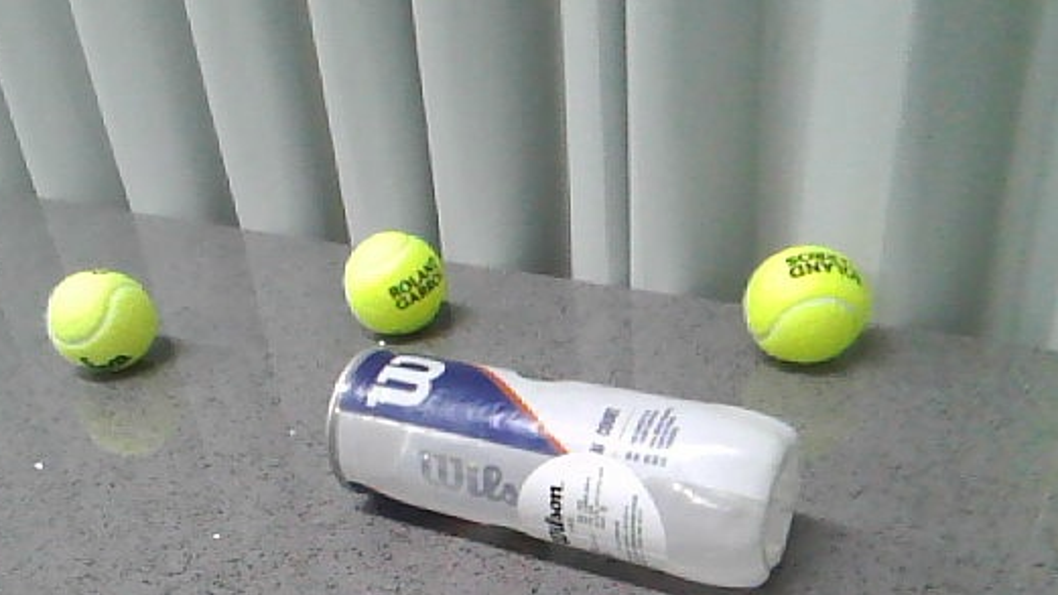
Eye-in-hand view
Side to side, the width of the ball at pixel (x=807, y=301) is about 7 cm.
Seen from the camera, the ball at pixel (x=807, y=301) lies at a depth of 55 cm.
